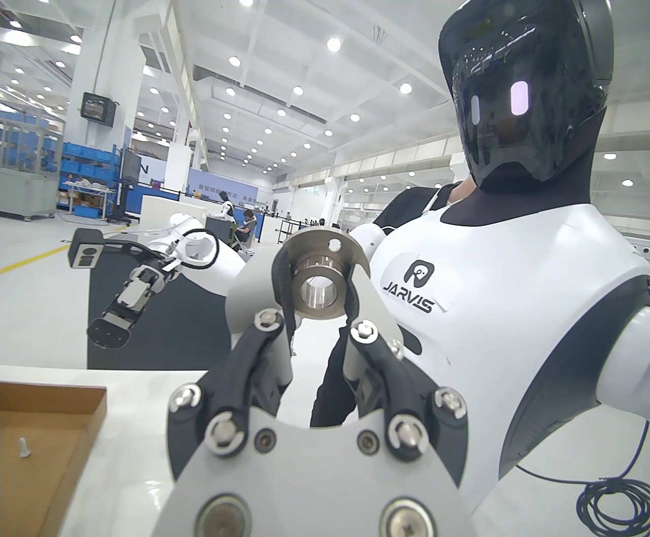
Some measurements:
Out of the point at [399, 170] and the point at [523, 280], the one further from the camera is the point at [399, 170].
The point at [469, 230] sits 10.3 in from the camera.
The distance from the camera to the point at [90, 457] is 15.3 in.
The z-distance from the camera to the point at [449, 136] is 229.2 in.
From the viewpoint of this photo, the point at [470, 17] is 9.1 in away.
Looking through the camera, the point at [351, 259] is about 5.0 in away.
